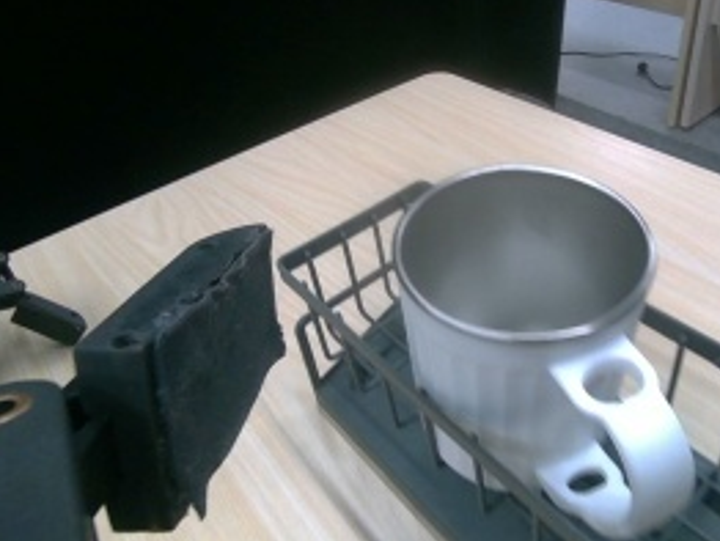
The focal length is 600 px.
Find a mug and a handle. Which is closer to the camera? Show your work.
Mug: pixel (523, 243), depth ≈ 24.8 cm
Handle: pixel (627, 506), depth ≈ 17.6 cm
Compare the depths: 17.6 < 24.8
Answer: handle
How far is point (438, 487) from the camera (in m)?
0.272
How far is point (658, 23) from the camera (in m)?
2.488
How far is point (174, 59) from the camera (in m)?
0.784
